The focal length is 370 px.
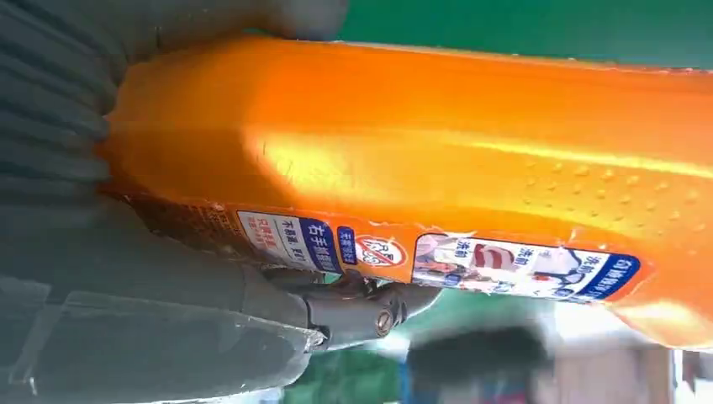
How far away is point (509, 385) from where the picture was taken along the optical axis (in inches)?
27.00

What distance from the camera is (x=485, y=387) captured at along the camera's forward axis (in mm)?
692

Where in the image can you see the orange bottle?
(404, 143)

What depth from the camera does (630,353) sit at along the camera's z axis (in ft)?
4.000

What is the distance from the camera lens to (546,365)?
0.674 m
